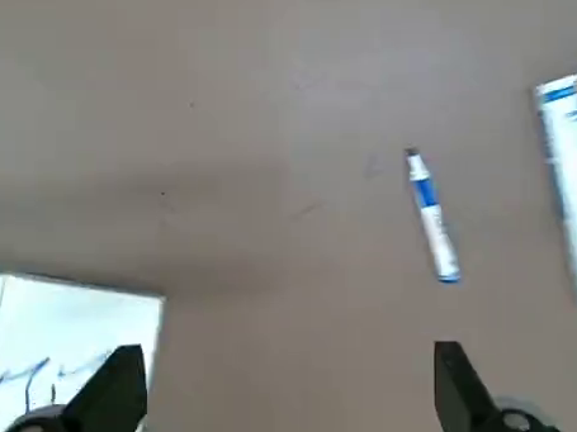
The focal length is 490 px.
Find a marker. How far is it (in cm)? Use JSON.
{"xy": [448, 269], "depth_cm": 48.2}
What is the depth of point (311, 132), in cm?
46.1
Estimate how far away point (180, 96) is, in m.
0.446
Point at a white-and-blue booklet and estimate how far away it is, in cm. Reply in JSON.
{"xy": [8, 345], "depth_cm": 44.2}
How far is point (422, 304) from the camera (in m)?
0.487
